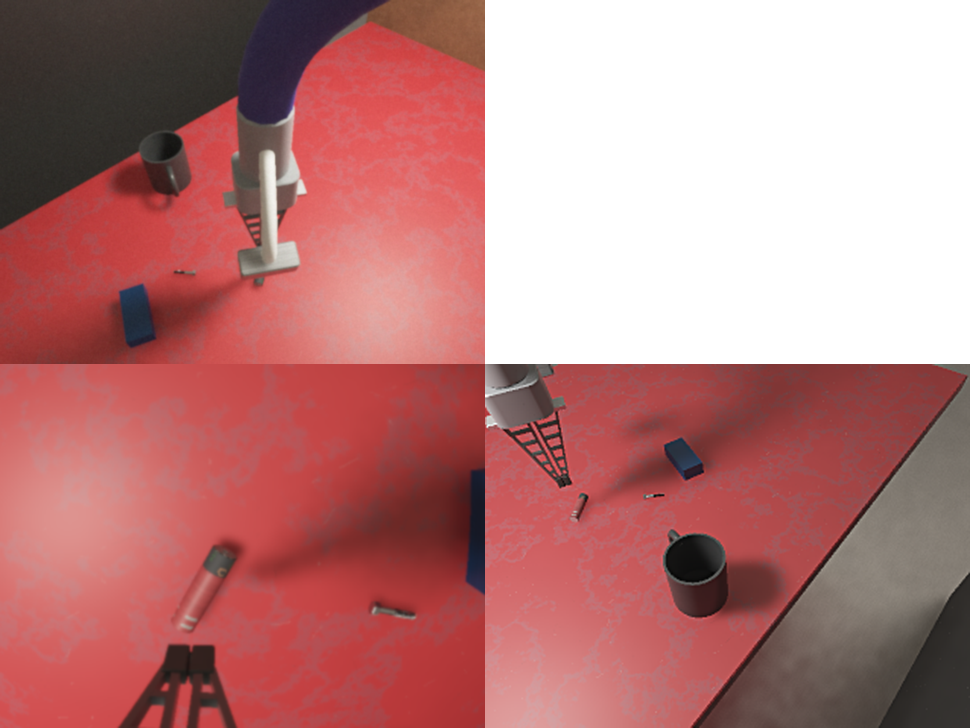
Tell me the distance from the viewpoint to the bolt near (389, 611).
Around 199 millimeters
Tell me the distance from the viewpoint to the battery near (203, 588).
Around 177 millimeters
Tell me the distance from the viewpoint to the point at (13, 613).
Around 192 millimeters
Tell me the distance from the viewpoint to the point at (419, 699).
Around 235 millimeters
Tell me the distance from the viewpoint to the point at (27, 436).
Around 160 millimeters
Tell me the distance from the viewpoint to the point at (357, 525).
Around 187 millimeters
